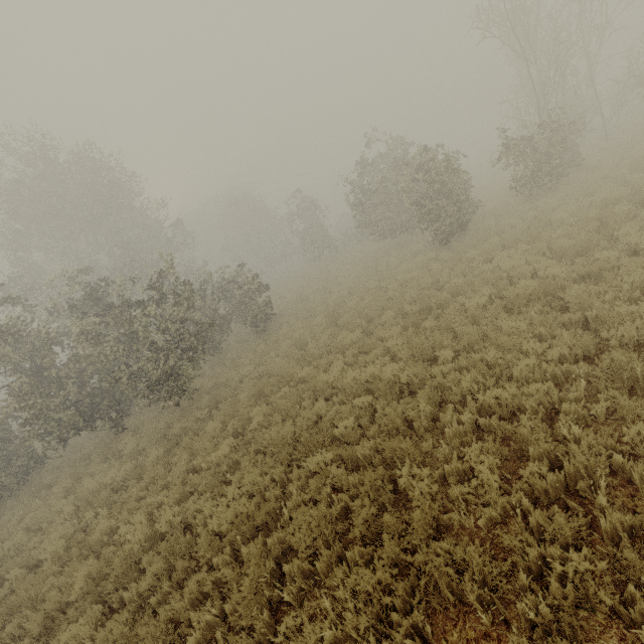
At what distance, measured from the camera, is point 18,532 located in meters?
10.1

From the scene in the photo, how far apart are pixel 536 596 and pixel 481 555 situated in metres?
0.60

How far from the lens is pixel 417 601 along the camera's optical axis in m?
3.49

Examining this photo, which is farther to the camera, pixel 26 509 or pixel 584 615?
pixel 26 509

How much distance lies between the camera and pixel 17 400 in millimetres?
11469

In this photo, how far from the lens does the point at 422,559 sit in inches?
144

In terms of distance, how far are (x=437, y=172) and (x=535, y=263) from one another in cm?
764

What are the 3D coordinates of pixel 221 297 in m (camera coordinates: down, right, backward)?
(-1.34, -5.45, -17.52)

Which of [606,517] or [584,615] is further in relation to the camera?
[606,517]

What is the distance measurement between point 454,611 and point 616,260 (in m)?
8.06

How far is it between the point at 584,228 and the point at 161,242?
2823 centimetres

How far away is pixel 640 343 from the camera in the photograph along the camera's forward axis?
18.7 feet

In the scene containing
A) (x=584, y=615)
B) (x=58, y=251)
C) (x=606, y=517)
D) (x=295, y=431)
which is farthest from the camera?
(x=58, y=251)

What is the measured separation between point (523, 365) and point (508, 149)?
1489 cm

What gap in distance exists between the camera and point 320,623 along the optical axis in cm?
387

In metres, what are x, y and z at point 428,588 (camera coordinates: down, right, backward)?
(2.96, 1.18, -3.58)

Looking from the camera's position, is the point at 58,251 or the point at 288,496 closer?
the point at 288,496

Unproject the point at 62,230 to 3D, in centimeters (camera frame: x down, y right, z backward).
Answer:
(-627, -1783, -2216)

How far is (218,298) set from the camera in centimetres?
1723

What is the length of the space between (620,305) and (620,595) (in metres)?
5.38

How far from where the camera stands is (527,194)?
17047 mm

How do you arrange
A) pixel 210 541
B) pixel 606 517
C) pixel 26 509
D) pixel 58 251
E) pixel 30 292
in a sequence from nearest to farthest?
1. pixel 606 517
2. pixel 210 541
3. pixel 26 509
4. pixel 30 292
5. pixel 58 251

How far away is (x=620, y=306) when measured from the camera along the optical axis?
20.9ft
